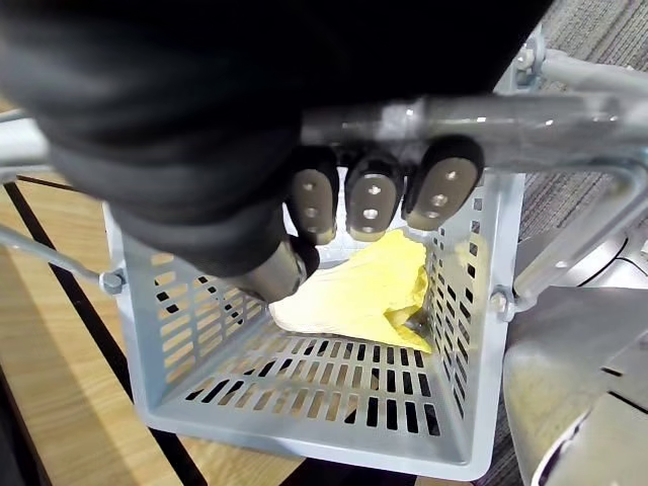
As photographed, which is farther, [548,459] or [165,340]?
[165,340]

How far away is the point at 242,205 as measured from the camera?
0.065m

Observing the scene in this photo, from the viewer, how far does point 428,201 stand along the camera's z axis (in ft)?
0.267

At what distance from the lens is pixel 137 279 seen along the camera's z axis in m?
0.245

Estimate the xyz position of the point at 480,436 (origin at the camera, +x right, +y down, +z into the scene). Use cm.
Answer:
(10.7, 11.8, 19.8)

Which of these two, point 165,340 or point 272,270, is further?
point 165,340

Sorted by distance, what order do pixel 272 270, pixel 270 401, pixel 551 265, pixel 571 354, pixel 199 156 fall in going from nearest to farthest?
pixel 199 156
pixel 272 270
pixel 551 265
pixel 571 354
pixel 270 401

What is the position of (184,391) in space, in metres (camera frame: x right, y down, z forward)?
(-0.127, 0.132, 0.295)

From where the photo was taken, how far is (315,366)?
0.305m

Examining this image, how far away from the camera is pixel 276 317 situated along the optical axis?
395mm

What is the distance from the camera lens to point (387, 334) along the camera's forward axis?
35.4 centimetres

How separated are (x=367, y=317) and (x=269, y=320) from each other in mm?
125

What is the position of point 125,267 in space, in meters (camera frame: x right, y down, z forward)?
(-0.150, 0.010, 0.240)

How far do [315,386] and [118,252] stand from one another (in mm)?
198

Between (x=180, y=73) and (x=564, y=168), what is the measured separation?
88 millimetres

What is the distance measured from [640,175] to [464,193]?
1.80 inches

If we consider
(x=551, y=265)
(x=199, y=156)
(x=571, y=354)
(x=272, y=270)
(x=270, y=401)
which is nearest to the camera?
(x=199, y=156)

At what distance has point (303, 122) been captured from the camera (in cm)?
7.0

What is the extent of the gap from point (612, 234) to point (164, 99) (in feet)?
0.428

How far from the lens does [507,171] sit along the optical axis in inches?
3.16

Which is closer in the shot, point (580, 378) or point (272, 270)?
point (272, 270)

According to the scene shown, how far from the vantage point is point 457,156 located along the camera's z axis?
68mm

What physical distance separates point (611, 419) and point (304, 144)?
0.197 m
